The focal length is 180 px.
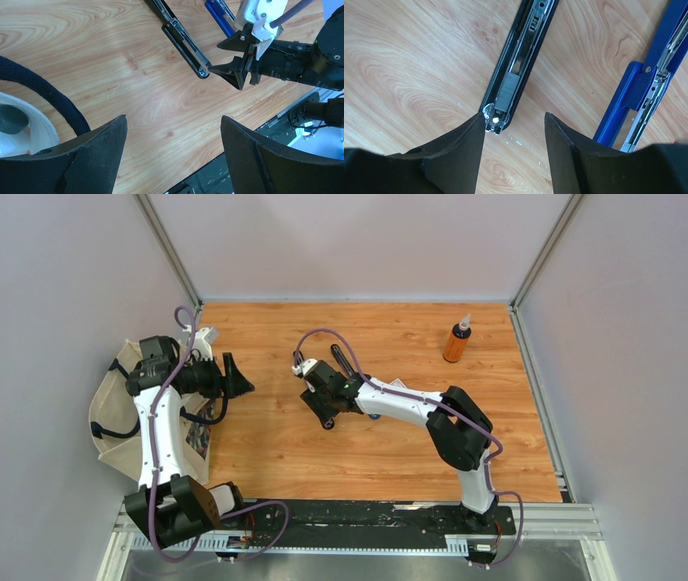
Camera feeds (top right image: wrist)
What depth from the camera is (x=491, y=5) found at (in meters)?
0.168

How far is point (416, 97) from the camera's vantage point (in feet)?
0.615

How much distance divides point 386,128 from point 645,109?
27.0 cm

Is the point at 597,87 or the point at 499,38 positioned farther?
the point at 597,87

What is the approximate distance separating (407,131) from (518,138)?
123mm

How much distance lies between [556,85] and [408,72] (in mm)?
153

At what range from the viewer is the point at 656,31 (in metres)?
0.185

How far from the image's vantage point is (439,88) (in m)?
0.187

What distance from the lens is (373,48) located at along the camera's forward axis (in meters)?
0.172

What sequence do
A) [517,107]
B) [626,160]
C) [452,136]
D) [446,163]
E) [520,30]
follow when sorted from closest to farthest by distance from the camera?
[626,160] → [446,163] → [452,136] → [520,30] → [517,107]

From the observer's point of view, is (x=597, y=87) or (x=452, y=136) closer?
(x=452, y=136)

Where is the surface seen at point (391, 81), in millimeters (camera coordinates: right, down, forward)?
(-127, -16, 181)

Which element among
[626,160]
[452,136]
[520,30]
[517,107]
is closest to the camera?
[626,160]

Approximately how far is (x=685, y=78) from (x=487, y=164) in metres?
0.246

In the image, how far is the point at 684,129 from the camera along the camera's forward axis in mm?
221

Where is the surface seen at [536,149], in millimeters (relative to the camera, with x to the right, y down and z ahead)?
(24, 63, 214)

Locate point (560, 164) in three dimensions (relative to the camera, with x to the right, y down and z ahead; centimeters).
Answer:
(2.4, 3.6, 9.6)

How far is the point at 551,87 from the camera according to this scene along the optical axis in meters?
0.195

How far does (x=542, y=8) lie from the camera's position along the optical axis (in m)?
0.165

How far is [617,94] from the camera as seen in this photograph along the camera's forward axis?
0.197m

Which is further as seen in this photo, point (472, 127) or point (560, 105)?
point (560, 105)

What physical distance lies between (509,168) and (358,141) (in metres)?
0.171

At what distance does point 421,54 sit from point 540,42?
0.118m
